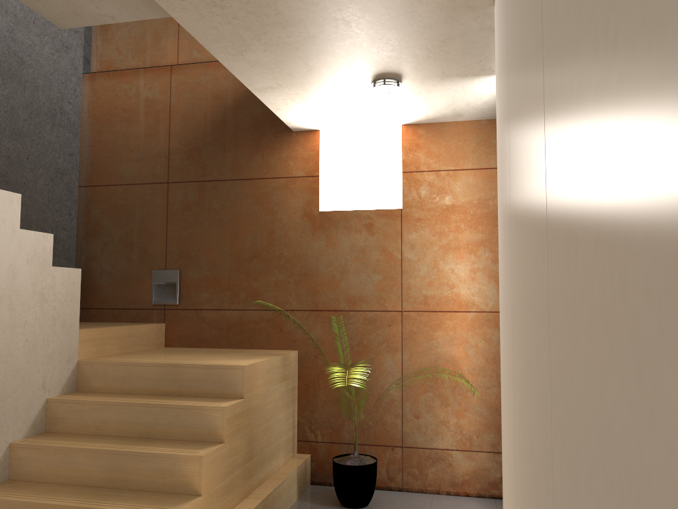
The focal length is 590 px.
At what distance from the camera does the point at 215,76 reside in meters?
4.51

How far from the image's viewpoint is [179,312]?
14.5 ft

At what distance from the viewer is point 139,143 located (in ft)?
15.1

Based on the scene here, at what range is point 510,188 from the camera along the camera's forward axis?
1.59 metres

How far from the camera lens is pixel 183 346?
14.4 ft

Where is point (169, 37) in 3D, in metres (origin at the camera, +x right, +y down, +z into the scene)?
(-1.37, -1.75, 4.74)

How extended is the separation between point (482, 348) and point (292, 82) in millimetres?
2098

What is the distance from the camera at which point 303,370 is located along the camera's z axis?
418 cm

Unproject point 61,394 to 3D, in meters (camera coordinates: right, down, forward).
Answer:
(-1.57, 0.79, 3.32)

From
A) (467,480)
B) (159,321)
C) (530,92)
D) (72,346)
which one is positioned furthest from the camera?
(159,321)

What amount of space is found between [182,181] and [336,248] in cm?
133

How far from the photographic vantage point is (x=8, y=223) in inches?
117

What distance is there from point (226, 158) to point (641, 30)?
4.25 metres

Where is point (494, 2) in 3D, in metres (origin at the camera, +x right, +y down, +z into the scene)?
(0.65, -1.05, 2.45)

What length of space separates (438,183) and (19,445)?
2.93 m

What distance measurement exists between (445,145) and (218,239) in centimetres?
179

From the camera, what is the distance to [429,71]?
10.5ft

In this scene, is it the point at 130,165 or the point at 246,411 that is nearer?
the point at 246,411

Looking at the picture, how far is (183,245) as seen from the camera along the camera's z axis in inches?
176

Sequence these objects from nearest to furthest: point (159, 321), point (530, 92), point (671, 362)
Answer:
point (671, 362), point (530, 92), point (159, 321)

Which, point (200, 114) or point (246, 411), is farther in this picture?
point (200, 114)

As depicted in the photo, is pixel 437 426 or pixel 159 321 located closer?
pixel 437 426

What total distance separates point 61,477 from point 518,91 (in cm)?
277
